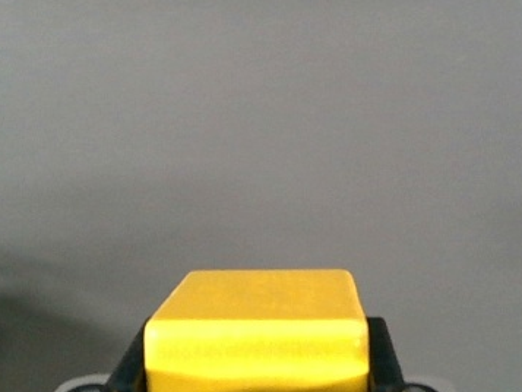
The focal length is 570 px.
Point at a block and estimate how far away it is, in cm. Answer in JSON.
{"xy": [255, 353], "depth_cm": 12.2}
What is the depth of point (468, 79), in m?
0.471
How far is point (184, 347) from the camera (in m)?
0.122
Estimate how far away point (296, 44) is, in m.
0.473
